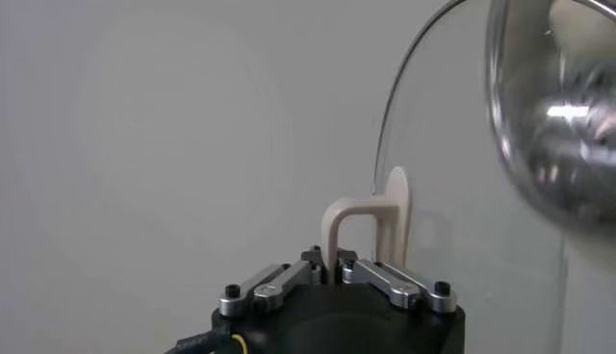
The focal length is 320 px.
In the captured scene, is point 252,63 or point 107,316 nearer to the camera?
point 252,63

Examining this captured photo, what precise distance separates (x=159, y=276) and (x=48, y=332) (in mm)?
328

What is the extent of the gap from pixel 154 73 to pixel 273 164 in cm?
27.1

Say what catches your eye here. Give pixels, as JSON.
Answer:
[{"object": "handle", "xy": [363, 226]}]

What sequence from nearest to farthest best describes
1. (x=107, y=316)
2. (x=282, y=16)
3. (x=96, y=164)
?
1. (x=282, y=16)
2. (x=96, y=164)
3. (x=107, y=316)

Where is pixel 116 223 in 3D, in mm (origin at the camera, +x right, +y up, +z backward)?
(-390, -88, -631)

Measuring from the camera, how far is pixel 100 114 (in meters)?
0.60

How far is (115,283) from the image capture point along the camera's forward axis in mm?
656

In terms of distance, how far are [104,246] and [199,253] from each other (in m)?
0.21

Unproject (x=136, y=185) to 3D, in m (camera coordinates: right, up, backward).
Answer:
(-0.339, -0.010, -0.610)

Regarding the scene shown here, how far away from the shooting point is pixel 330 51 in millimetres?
521

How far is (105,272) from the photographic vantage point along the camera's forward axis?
65.5 cm

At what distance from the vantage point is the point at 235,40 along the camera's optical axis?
0.54 meters

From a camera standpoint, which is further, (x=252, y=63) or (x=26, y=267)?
(x=26, y=267)

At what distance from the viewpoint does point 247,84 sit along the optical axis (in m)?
0.55

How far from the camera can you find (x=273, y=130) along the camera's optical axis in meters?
0.56

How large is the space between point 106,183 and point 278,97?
1.265 feet

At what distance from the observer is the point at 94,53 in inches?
22.64
